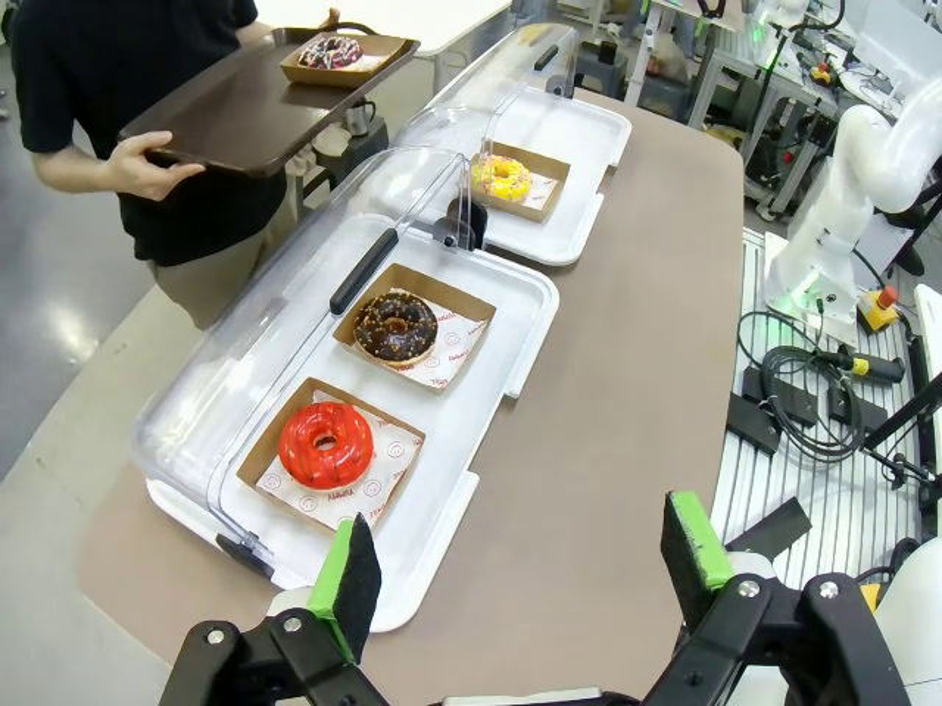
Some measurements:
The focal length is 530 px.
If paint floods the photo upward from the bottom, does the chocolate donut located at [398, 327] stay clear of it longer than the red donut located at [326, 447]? yes
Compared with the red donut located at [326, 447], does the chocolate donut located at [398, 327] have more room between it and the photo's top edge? no
